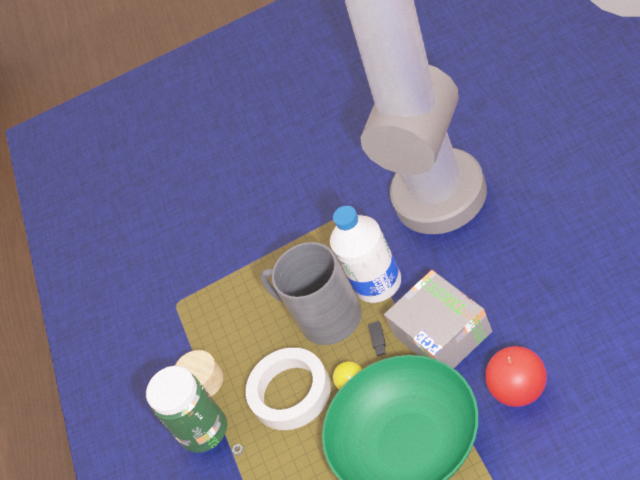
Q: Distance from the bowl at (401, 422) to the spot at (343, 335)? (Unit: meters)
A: 0.16 m
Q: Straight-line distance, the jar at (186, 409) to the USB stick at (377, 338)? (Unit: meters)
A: 0.27 m
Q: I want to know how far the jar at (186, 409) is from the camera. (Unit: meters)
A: 1.54 m
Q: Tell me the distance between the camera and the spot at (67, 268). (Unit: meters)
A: 1.90 m
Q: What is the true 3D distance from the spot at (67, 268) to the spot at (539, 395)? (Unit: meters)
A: 0.77 m
